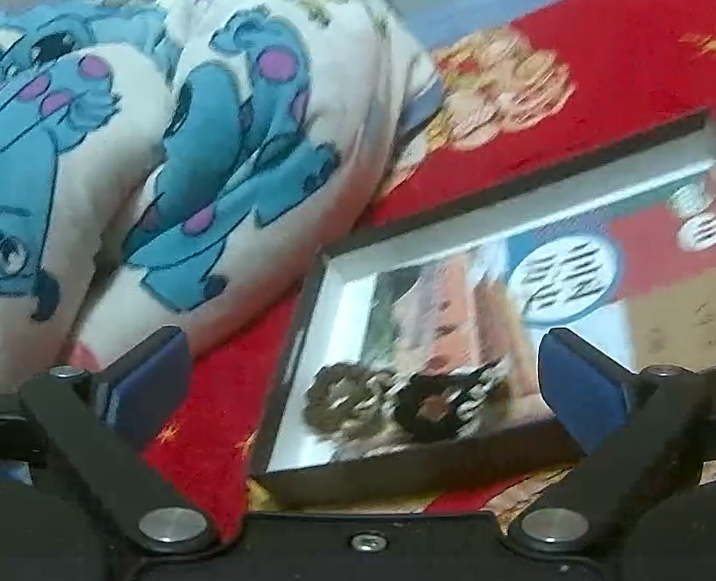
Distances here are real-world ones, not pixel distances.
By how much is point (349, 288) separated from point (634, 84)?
308 millimetres

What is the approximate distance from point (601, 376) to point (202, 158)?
45.8 cm

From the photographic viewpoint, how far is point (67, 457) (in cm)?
7.2

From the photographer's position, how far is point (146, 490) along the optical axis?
0.219 ft

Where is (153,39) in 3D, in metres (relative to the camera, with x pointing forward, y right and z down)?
(0.649, -0.227, -0.268)

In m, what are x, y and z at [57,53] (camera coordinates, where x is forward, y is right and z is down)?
(0.647, -0.346, -0.257)

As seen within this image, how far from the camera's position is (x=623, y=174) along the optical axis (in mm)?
419

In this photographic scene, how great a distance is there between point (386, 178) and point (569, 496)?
584 millimetres

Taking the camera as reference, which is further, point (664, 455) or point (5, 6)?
point (5, 6)

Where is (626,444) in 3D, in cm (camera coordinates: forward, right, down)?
(7.5, 3.3, 2.0)

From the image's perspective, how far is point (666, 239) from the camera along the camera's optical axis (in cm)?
36.8

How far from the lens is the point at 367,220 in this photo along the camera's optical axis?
590mm

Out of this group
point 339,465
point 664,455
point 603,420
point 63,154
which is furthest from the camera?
point 63,154

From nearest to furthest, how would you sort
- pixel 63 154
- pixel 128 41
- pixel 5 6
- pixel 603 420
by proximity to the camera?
pixel 603 420 < pixel 63 154 < pixel 128 41 < pixel 5 6

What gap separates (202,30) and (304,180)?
19.0 centimetres

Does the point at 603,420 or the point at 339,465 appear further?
the point at 339,465

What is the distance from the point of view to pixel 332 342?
0.472 metres

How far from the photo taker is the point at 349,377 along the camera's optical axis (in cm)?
41.6

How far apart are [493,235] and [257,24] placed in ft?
0.893

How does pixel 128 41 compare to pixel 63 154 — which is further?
pixel 128 41

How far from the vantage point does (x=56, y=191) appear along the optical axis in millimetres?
496

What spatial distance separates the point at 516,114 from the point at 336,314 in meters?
0.263

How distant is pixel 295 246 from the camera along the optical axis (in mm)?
531
